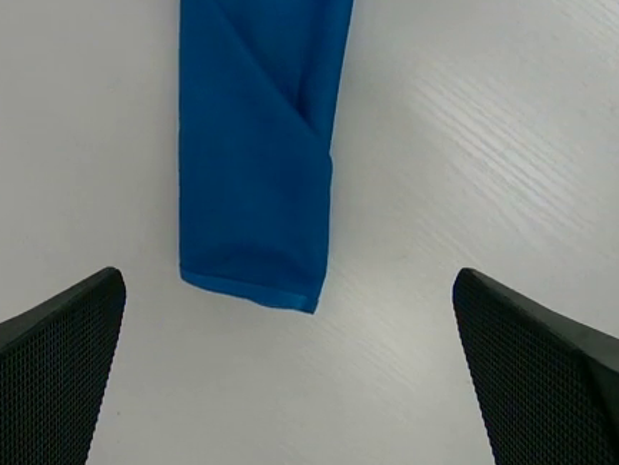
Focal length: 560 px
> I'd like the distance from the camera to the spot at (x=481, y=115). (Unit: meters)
around 0.297 m
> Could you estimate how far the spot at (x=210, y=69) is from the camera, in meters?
around 0.292 m
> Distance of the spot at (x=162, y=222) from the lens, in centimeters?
around 33.6 cm
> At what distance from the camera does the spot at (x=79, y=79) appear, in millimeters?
around 323 mm
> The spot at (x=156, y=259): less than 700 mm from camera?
yes
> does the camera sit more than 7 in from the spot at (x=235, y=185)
yes
